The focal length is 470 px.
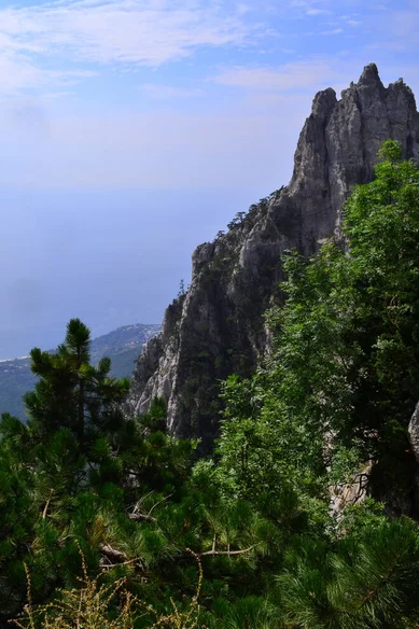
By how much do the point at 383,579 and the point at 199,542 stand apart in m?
2.41

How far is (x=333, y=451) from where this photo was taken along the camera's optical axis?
11893 millimetres

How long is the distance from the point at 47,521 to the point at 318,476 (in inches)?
312

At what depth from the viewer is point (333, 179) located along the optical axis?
78533 millimetres

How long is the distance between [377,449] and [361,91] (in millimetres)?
79675

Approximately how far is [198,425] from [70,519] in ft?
246

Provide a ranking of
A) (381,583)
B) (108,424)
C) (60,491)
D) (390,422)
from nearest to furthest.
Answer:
(381,583)
(60,491)
(108,424)
(390,422)

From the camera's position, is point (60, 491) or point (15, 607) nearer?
point (15, 607)

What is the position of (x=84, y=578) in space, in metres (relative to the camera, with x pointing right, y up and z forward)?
(-1.12, -2.38, 4.22)

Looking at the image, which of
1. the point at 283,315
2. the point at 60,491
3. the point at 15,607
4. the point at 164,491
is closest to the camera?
the point at 15,607

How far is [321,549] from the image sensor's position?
3996 mm

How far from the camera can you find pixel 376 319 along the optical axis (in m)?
13.3

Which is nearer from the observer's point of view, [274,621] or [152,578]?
[274,621]

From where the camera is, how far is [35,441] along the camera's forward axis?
8255 millimetres

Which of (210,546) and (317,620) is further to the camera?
(210,546)

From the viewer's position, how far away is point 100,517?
15.8 feet

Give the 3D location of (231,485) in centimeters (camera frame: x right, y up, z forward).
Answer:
(46, -362, 996)

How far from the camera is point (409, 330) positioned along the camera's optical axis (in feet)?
41.1

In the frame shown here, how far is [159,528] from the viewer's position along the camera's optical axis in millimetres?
4989

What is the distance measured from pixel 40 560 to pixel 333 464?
7.80 meters

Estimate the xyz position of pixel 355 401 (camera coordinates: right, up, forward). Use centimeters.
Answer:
(394, -234, 1266)

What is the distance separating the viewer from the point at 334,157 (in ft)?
256

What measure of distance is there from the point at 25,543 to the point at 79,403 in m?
4.19
